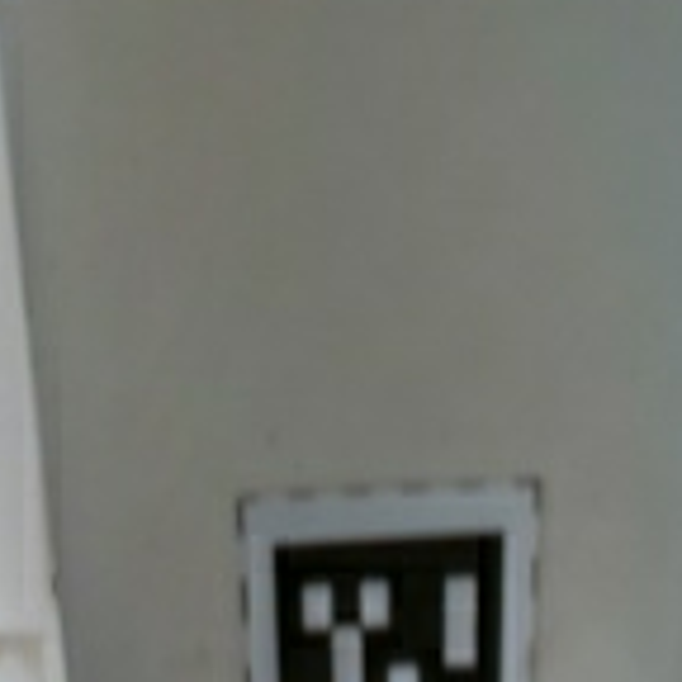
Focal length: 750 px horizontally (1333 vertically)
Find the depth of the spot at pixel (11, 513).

approximately 98 millimeters

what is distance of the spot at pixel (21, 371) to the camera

approximately 95 millimeters

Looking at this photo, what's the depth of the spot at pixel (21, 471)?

approximately 98 millimeters

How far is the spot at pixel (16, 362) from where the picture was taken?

approximately 95 millimeters

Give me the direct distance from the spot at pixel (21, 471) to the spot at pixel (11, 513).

approximately 4 millimeters

